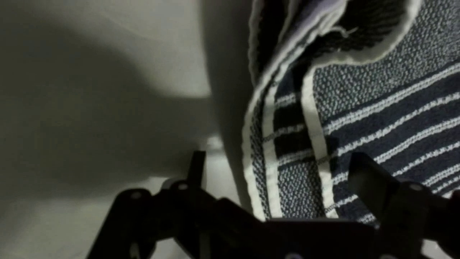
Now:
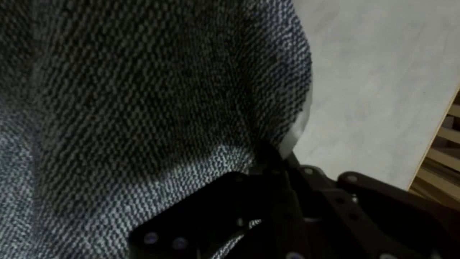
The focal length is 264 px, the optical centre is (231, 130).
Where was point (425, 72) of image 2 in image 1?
out of view
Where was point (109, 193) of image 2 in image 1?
out of view
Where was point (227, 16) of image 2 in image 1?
out of view
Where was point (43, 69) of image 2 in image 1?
out of view
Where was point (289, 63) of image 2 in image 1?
out of view
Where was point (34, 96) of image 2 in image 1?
out of view
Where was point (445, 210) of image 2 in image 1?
on the gripper
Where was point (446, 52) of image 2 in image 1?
out of view
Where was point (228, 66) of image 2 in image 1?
out of view
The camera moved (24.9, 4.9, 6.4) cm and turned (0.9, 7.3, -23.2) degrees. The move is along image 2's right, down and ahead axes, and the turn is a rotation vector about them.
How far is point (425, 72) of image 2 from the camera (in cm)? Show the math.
Match in image 1: out of view, so can't triangulate
Estimated depth: about 30.1 cm
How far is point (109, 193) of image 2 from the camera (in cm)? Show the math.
Match in image 1: out of view, so can't triangulate
Estimated depth: about 15.0 cm
